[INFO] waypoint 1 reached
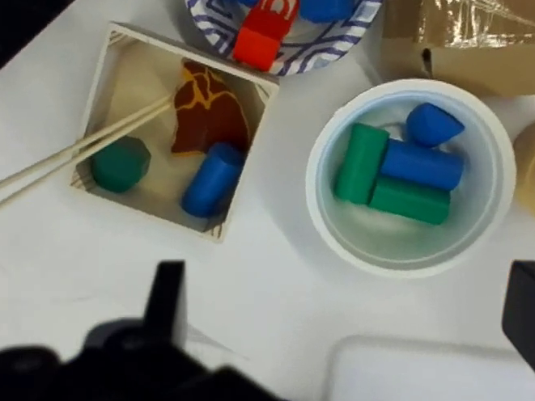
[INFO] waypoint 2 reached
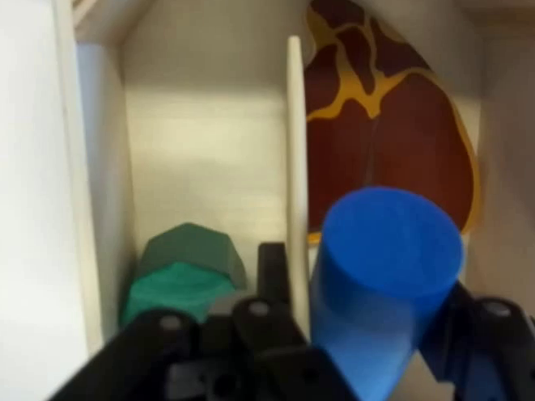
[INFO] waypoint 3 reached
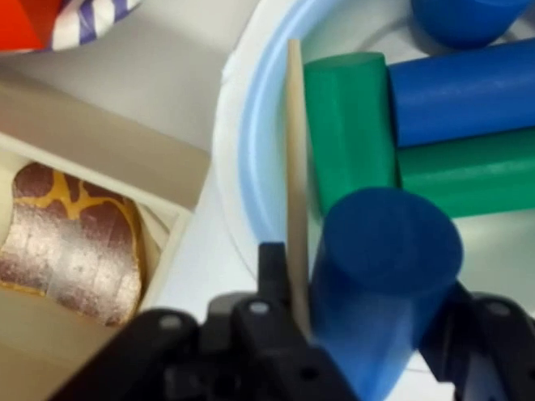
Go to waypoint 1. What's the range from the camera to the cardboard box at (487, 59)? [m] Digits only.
0.445
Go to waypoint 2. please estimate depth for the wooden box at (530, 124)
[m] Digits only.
0.181
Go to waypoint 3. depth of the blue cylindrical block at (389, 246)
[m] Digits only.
0.134
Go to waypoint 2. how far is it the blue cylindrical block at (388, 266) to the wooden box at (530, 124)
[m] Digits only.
0.080
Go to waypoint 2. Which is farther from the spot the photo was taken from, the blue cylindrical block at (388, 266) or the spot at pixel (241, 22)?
spot at pixel (241, 22)
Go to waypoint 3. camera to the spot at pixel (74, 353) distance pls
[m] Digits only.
0.279
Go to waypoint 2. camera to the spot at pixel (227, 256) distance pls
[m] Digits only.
0.203
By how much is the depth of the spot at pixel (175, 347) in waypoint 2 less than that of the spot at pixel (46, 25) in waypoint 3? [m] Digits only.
0.077
